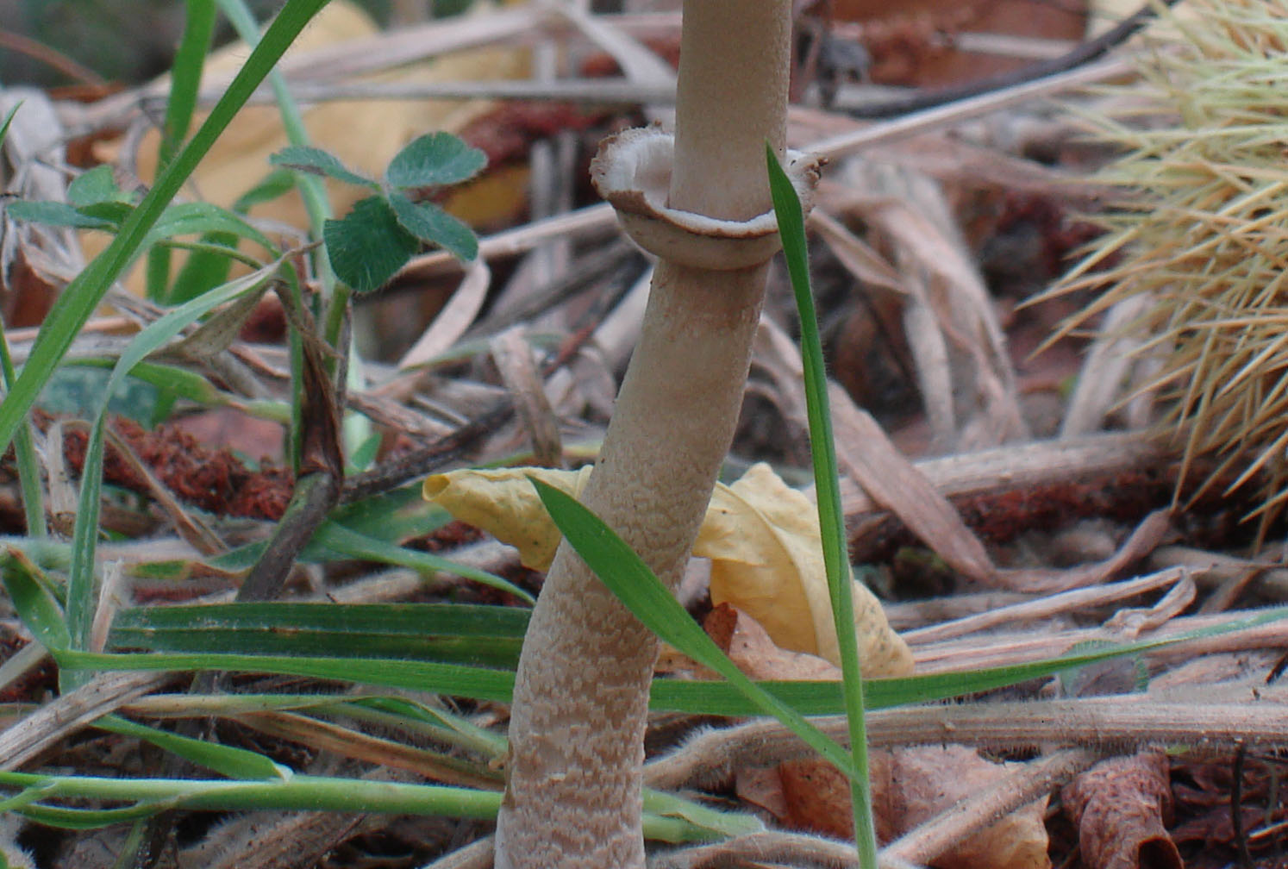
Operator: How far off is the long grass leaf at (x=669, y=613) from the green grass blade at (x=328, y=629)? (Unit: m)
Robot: 0.062 meters.
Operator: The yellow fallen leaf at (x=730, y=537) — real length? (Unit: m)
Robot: 0.072 meters.
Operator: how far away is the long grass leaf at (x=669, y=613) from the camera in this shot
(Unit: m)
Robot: 0.201 meters.
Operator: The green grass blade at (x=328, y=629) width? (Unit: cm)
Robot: 0.6 centimeters.
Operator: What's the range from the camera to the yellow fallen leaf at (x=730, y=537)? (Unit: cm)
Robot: 25.5 centimeters.
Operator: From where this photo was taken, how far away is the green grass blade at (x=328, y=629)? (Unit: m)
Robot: 0.243 meters.
